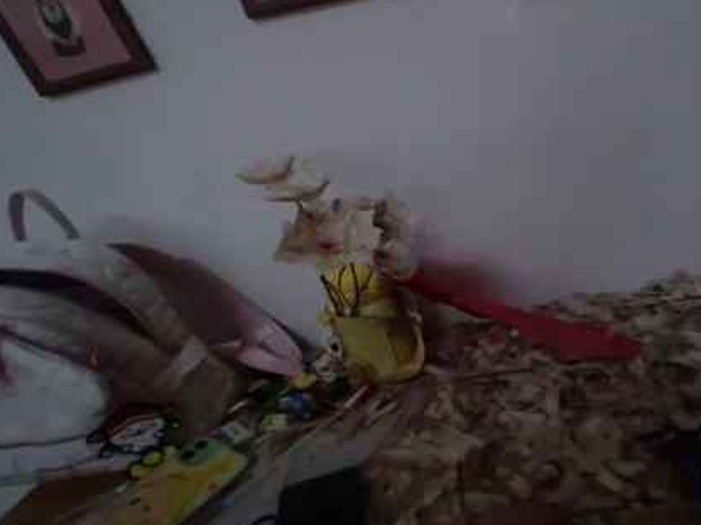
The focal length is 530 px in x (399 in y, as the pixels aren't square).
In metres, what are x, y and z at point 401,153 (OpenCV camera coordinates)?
(0.063, -0.177, 0.626)

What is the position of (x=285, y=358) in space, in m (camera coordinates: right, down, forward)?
(-0.076, 0.161, 0.762)

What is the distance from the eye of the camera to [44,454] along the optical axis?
60.7cm

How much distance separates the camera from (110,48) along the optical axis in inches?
24.53

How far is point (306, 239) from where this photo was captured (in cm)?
42.7

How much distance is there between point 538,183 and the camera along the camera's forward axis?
1.959 feet

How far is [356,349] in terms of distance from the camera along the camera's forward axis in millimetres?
642

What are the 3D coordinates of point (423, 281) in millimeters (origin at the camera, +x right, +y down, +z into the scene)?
(84, 27, 589)

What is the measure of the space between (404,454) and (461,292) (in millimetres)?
272

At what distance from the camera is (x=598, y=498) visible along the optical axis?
426 mm

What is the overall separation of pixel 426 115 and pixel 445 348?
38.2 cm

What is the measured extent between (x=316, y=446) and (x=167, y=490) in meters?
0.135

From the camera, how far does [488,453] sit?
0.512 m

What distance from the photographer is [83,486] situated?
2.025ft

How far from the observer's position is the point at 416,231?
449mm
